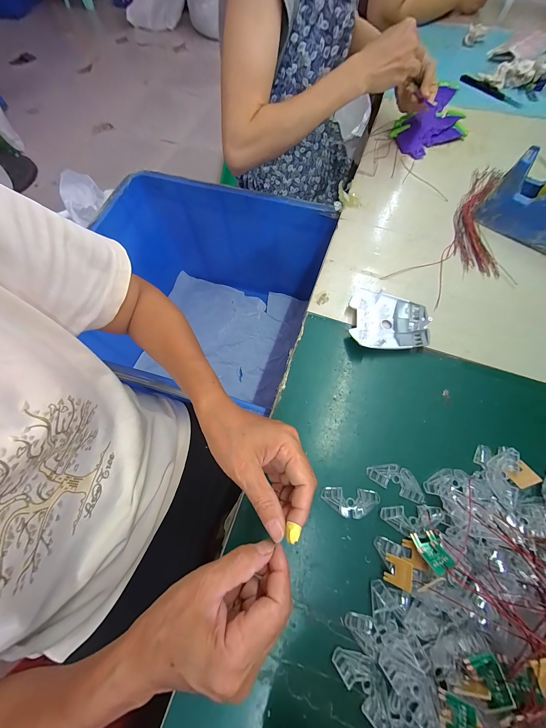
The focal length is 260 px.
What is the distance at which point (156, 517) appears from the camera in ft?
1.235

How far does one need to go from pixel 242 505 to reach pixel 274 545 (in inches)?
3.89

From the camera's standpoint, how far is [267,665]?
25.0 centimetres

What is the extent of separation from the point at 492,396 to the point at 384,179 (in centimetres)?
44.5

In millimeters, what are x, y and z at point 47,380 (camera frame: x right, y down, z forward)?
(-190, 14, 219)

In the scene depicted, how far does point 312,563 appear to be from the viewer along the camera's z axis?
28.1 centimetres

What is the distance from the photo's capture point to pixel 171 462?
402mm

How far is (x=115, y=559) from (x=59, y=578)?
72 mm

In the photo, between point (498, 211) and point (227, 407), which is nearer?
point (227, 407)

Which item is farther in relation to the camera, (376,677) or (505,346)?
(505,346)

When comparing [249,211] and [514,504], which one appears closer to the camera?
[514,504]

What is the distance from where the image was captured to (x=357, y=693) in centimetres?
24.1

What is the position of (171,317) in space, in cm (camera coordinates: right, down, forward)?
(-12.4, -5.6, 31.7)

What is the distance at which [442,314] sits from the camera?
39.3 centimetres

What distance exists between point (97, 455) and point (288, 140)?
0.554m

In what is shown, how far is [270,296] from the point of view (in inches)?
33.53

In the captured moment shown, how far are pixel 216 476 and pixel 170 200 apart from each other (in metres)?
0.666

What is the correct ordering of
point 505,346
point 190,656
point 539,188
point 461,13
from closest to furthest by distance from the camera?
1. point 190,656
2. point 505,346
3. point 539,188
4. point 461,13

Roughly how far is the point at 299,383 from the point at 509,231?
17.96 inches

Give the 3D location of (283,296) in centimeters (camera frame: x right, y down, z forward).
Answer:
(3.6, -22.1, 84.5)

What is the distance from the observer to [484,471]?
0.307 meters

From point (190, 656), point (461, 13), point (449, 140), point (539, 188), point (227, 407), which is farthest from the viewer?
point (461, 13)

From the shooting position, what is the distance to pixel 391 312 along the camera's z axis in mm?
387
